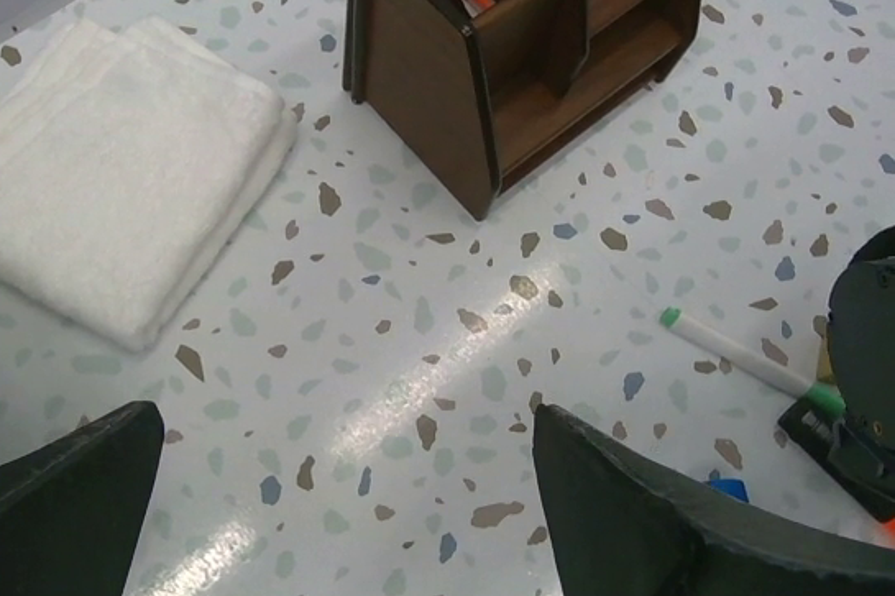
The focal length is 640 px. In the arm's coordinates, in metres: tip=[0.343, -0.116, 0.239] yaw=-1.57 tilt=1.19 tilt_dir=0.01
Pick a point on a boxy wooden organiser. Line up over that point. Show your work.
Boxy wooden organiser: at (419, 76)
Where the gripper would land: (364, 493)
Gap right in the picture ≈ 0.032 m
Gap up in the picture ≈ 0.222 m
Picture right, in the arm's axes = (cos(yaw), sin(yaw)) = (cos(-1.57), sin(-1.57)) = (0.001, -1.000)
Picture up, in the arm's axes = (-sin(yaw), cos(yaw)) = (1.000, 0.001)
Move = gap right * picture right + gap up * picture up = 0.032 * (0.001, -1.000) + 0.222 * (1.000, 0.001) = (0.222, -0.032) m
Goal = tip + move = (0.343, -0.116) + (0.222, -0.032) = (0.565, -0.148) m
Length of the move = sqrt(0.222^2 + (-0.032)^2) = 0.224 m
Lined up already (within 0.02 m)? 0.224 >= 0.02, so no
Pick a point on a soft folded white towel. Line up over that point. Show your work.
Soft folded white towel: at (107, 183)
Where the gripper would land: (364, 493)
Gap right in the picture ≈ -0.157 m
Gap up in the picture ≈ 0.179 m
Picture right, in the arm's axes = (cos(yaw), sin(yaw)) = (cos(-1.57), sin(-1.57)) = (0.001, -1.000)
Picture up, in the arm's axes = (-sin(yaw), cos(yaw)) = (1.000, 0.001)
Move = gap right * picture right + gap up * picture up = -0.157 * (0.001, -1.000) + 0.179 * (1.000, 0.001) = (0.179, 0.157) m
Goal = tip + move = (0.343, -0.116) + (0.179, 0.157) = (0.522, 0.041) m
Length of the move = sqrt(0.179^2 + 0.157^2) = 0.238 m
Lined up already (within 0.02 m)? 0.238 >= 0.02, so no
